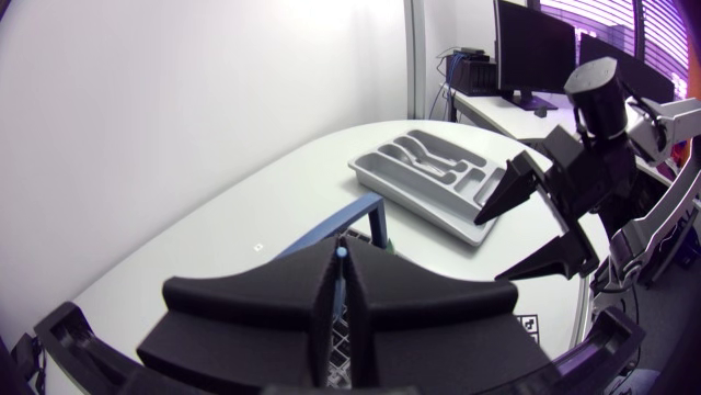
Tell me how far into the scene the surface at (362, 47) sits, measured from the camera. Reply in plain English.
Estimated at 92.4 centimeters.
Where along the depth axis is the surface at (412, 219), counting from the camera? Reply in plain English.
Looks like 50.1 centimeters.
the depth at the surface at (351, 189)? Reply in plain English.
Roughly 61.3 centimeters.
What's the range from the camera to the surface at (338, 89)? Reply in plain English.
The depth is 91.3 centimeters.
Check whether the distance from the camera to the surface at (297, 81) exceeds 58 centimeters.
yes
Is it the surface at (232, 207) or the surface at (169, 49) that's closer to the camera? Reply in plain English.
The surface at (169, 49) is closer.
